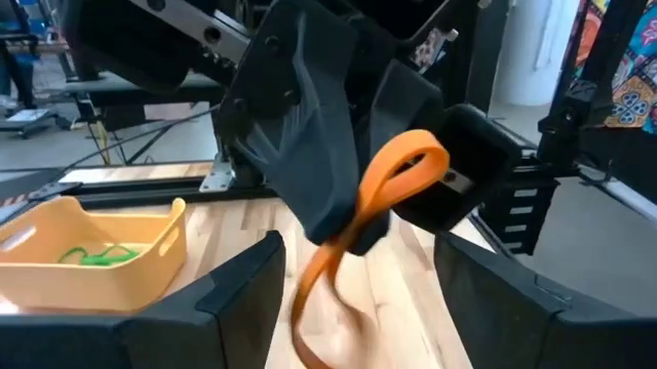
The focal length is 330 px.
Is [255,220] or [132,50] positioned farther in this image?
[255,220]

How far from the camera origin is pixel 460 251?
3.49 inches

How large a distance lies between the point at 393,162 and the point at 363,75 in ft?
0.247

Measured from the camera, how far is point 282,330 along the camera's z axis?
353 mm

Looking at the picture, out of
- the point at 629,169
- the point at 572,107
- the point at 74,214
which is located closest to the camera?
the point at 74,214

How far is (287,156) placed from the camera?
0.324ft

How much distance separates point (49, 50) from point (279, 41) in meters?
5.103

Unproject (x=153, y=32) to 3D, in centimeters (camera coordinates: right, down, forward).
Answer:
(-6.7, -5.9, 12.4)

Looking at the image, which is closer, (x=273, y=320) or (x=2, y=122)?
(x=273, y=320)

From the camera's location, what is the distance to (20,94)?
383.8 cm

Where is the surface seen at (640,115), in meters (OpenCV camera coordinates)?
(1.918, -0.450, 2.046)

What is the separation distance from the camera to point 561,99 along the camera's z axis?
612 mm

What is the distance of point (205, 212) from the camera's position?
56.4 centimetres

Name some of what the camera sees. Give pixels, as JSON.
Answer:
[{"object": "orange rubber band", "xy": [382, 196]}]

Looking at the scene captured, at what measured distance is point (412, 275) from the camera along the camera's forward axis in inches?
16.68

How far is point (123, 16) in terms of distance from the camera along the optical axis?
118 millimetres

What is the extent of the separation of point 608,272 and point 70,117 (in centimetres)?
510.4

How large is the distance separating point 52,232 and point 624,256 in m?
2.303
